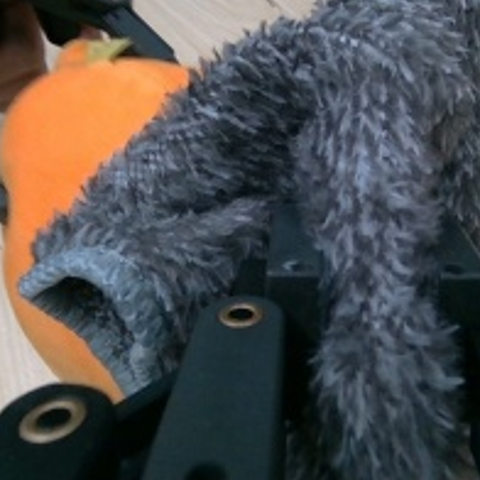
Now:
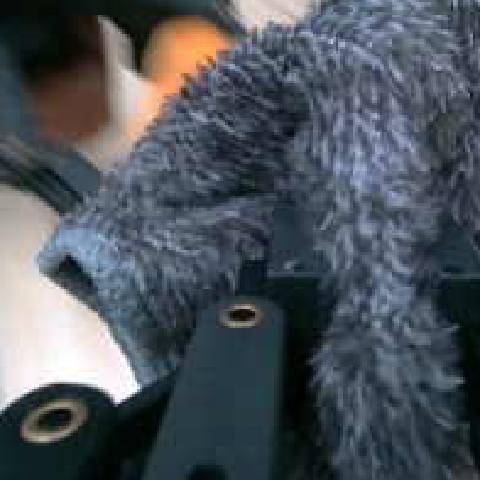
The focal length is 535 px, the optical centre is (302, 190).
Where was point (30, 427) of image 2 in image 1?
on the gripper
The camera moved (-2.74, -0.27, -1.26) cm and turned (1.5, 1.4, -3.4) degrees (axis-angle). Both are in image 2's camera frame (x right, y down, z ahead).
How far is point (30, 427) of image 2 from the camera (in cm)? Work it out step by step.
In image 1: it moves with the camera, so can't triangulate
Depth ~ 5.5 cm
